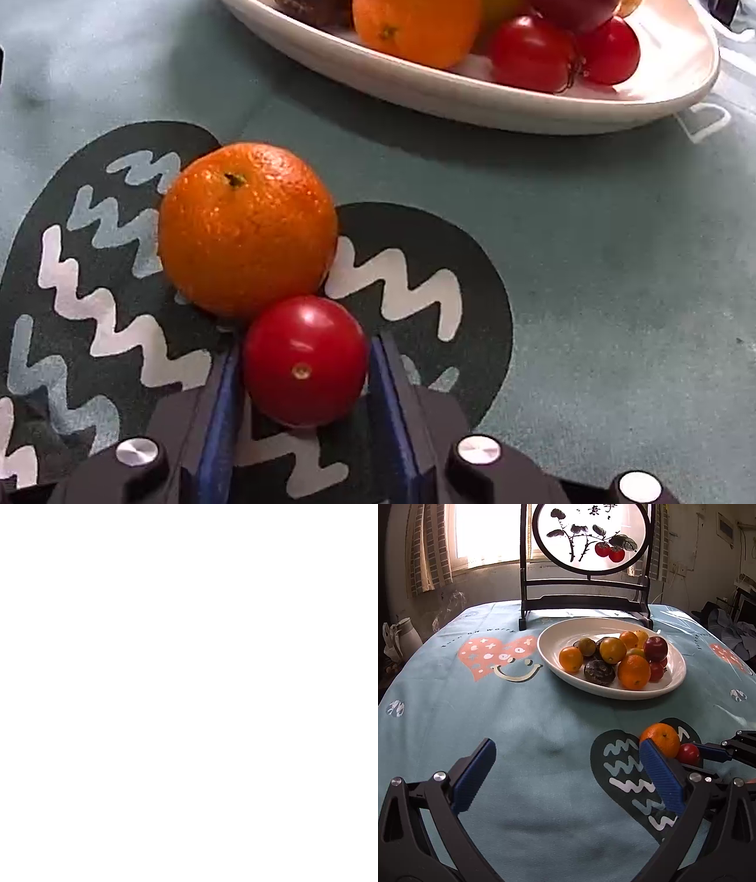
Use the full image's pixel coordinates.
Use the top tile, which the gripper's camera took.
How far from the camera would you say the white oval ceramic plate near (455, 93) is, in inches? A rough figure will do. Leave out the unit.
6
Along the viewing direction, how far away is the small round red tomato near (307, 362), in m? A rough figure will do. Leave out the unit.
0.10
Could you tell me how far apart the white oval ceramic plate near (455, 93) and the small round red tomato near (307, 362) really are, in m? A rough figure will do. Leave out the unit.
0.09
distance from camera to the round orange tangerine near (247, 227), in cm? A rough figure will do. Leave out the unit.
12
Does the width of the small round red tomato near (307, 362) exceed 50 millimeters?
nope
